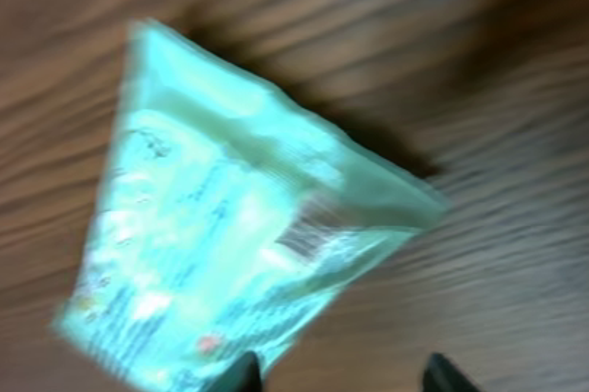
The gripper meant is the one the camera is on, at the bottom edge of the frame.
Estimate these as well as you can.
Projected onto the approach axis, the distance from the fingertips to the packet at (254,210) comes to 41mm.
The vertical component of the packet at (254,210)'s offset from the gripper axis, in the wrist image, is 18mm up.
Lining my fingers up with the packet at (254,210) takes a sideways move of 23mm to the left.
